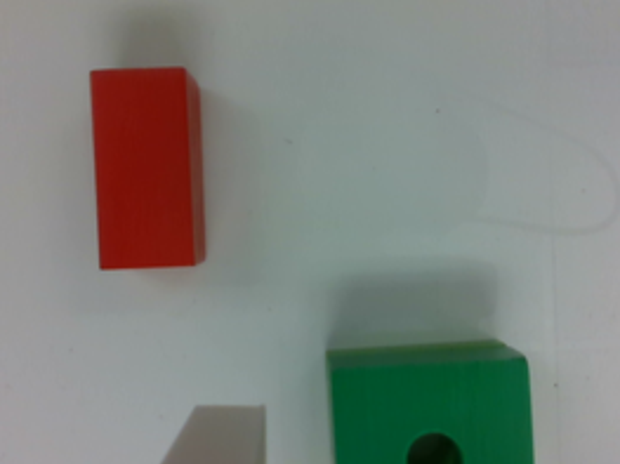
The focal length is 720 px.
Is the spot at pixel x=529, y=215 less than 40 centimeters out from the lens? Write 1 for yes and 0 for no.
1
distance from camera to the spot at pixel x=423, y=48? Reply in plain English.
From the lens, the spot at pixel x=423, y=48 is about 24.5 centimeters away.
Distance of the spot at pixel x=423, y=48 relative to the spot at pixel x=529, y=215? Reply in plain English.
The spot at pixel x=529, y=215 and the spot at pixel x=423, y=48 sit about 6.7 centimeters from each other.
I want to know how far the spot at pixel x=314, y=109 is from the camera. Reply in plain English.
The estimated depth of the spot at pixel x=314, y=109 from the camera is 24.4 centimeters.
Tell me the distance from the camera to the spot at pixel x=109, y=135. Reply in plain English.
The distance from the camera to the spot at pixel x=109, y=135 is 21.4 centimeters.
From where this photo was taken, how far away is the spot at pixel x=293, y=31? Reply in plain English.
From the lens, the spot at pixel x=293, y=31 is about 24.3 centimeters away.
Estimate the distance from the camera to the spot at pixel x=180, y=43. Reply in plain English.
The spot at pixel x=180, y=43 sits 24.3 centimeters from the camera.
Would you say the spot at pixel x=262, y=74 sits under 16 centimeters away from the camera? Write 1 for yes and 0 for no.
0
